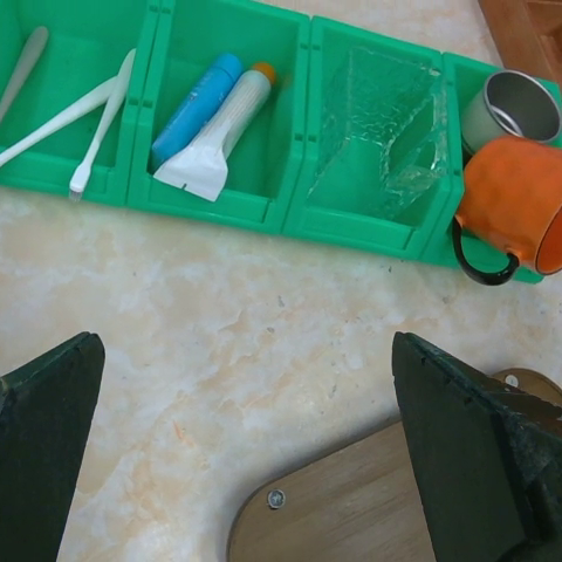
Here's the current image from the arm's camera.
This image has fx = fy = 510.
(1) In this frame rotated by 180 degrees, is the blue tube to the right or left of the orange plastic mug?
a. left
b. right
Solution: b
(2) From the camera's view, which of right or left makes the statement 'the blue tube lies to the ___ of the orange plastic mug' true?
a. left
b. right
Solution: a
